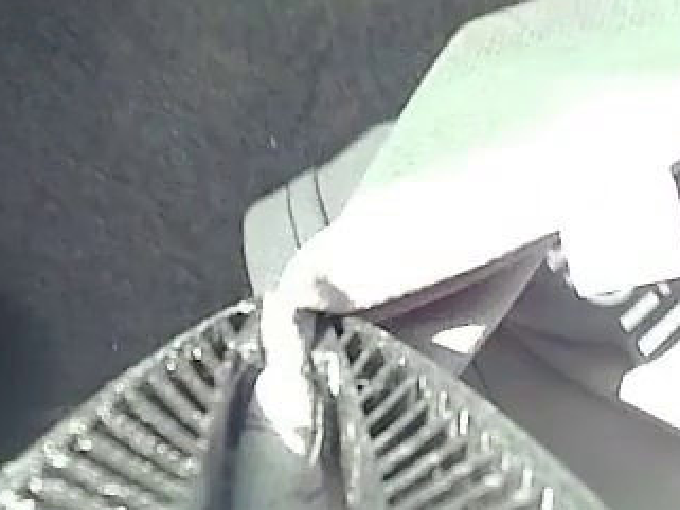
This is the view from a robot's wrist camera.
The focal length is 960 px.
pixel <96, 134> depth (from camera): 22.1 cm
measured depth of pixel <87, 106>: 22.0 cm
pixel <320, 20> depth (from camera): 20.5 cm
